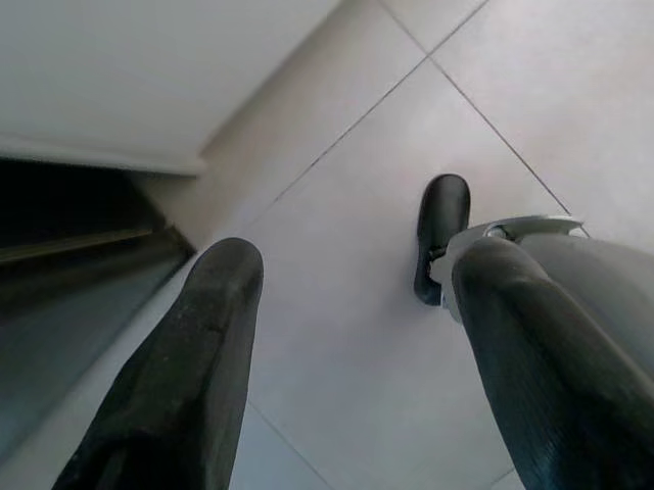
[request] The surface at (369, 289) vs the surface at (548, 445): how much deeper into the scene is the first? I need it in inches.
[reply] About 22.4 in.
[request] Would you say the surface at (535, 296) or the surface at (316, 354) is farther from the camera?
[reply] The surface at (316, 354).
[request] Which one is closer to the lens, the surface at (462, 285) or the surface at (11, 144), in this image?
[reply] The surface at (462, 285).
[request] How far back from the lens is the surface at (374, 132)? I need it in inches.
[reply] About 24.0 in.
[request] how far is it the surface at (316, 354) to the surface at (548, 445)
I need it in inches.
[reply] About 23.8 in.
